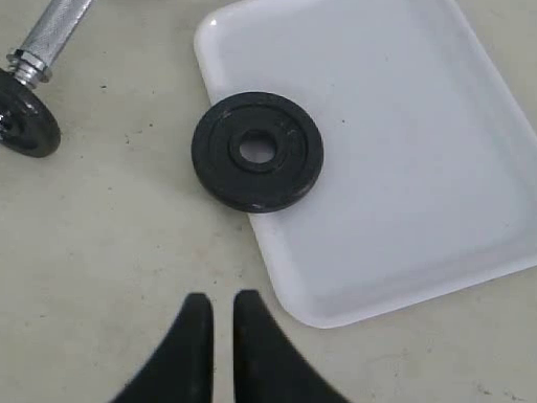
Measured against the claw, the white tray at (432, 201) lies right.
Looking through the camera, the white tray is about 35.0 centimeters away.
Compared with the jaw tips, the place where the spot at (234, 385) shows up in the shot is lower.
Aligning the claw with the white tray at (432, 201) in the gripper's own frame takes 14.5 centimeters to the right and 5.8 centimeters down.
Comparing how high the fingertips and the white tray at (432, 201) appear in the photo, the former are lower.
